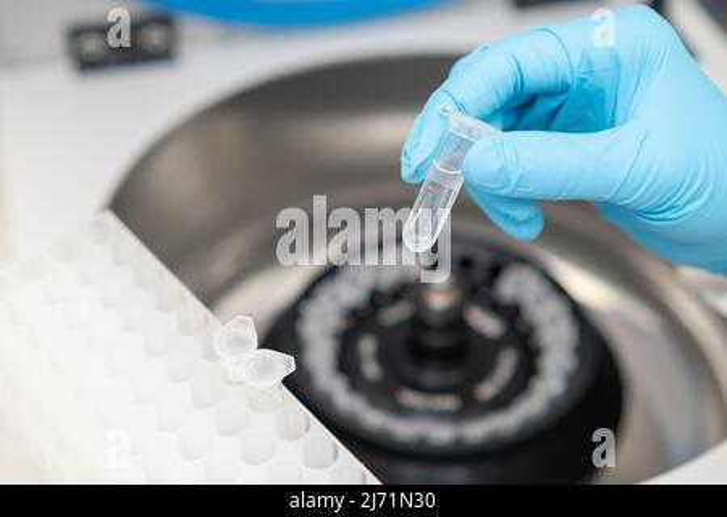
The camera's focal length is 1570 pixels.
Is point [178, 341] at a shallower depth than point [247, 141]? yes
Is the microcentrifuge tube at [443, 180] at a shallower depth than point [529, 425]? yes
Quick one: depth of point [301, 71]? Estimated at 0.575 metres.
